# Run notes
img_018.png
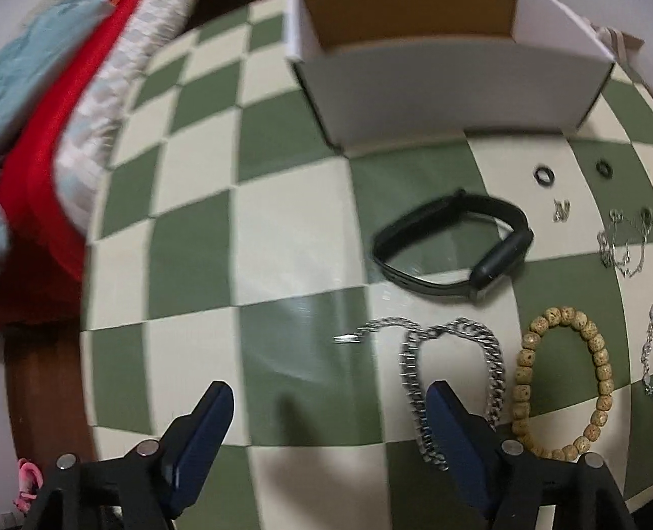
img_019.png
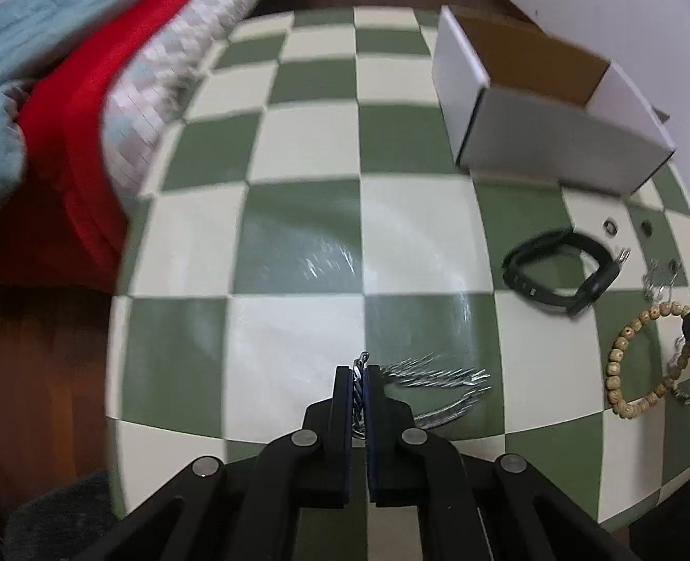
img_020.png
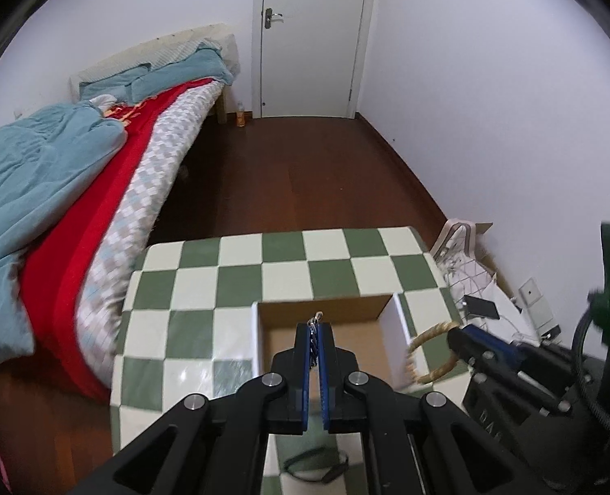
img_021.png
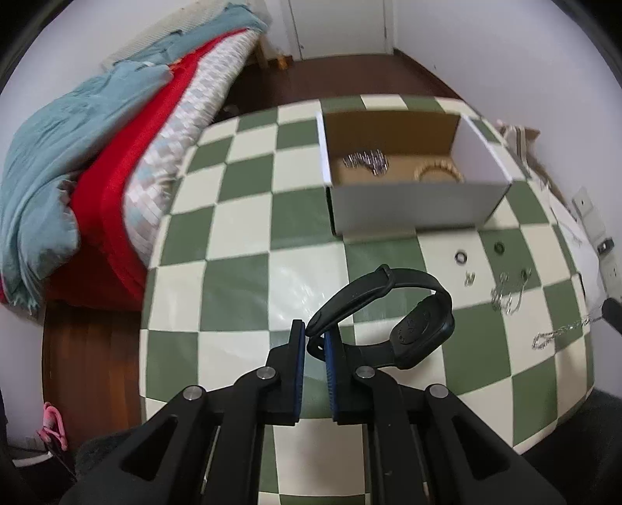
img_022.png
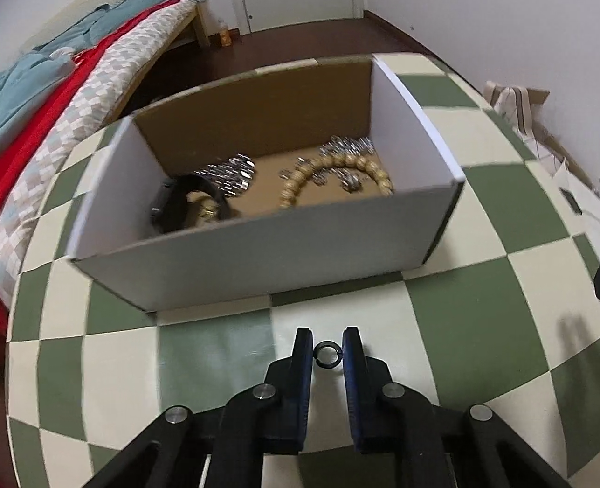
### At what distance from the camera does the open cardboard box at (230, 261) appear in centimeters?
around 12.0 cm

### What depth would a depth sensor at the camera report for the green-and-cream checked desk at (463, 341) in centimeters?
around 12.6 cm

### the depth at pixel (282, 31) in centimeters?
around 160.0 cm

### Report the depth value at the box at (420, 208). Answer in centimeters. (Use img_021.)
around 19.4 cm

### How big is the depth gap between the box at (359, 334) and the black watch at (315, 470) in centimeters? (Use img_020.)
around 12.4 cm

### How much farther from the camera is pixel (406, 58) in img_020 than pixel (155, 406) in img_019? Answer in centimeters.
99.0 cm

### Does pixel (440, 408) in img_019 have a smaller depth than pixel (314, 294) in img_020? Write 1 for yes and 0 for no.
1

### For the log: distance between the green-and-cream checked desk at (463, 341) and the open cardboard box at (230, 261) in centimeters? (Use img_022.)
around 12.3 cm

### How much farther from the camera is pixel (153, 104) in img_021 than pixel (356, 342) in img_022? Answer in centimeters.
33.6 cm

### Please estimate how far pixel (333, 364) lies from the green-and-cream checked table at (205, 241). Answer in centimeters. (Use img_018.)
around 11.0 cm

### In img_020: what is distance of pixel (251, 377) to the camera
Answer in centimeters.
around 28.4 cm

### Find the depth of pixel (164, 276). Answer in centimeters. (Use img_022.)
around 12.3 cm

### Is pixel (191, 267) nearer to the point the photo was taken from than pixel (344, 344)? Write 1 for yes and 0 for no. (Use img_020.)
0

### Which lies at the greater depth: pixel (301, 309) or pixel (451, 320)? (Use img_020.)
pixel (451, 320)

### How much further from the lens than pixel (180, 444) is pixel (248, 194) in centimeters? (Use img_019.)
around 5.3 cm

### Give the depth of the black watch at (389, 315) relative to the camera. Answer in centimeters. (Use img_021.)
around 19.4 cm

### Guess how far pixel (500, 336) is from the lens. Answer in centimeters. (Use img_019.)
around 15.6 cm

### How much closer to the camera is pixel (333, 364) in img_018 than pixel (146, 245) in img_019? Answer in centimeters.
4.1 cm

